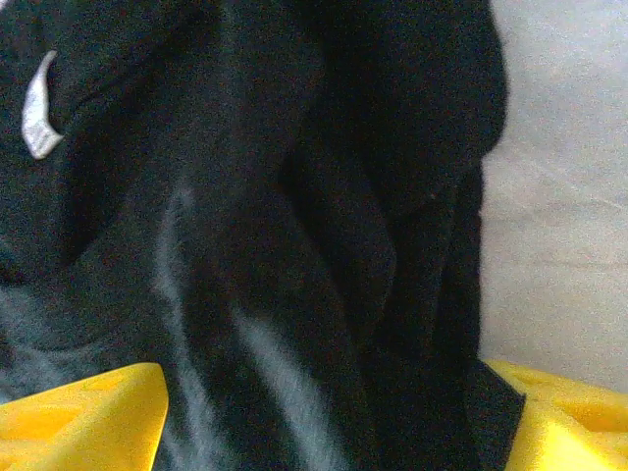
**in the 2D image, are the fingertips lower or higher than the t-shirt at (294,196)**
lower

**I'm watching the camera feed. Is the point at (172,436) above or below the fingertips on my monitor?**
below

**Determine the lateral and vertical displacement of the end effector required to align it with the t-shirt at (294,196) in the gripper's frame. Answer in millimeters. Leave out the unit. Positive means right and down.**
-5, -42

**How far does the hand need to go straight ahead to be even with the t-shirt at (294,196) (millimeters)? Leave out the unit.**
14

